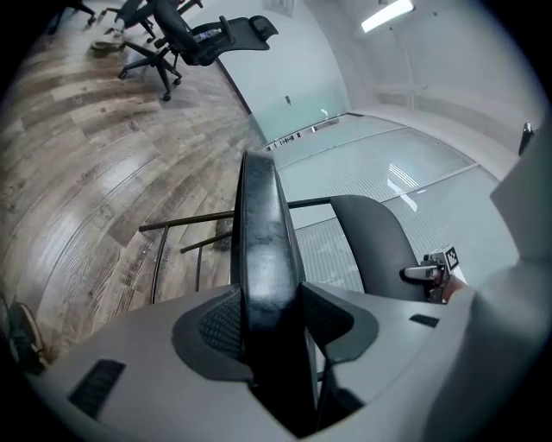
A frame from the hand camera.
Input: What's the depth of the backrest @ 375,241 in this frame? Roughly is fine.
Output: The camera is 303 mm from the backrest @ 375,241.
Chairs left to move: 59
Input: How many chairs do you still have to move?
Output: 59 chairs
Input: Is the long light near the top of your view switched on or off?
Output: It is switched on and glowing white.
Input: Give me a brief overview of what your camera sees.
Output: I see a room with a wood-look floor and dark office chairs on wheeled bases towards the top left. In the middle is a black piece of furniture with thin dark metal bars, and my grey gripper parts are at the bottom. On the right are pale, glassy panels and a small device with a black-and-white square marker.
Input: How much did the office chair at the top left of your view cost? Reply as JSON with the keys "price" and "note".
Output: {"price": null, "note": "I can't tell what the chair cost from a photo."}
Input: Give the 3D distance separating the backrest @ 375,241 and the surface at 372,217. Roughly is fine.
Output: Around 71 mm, point to point.
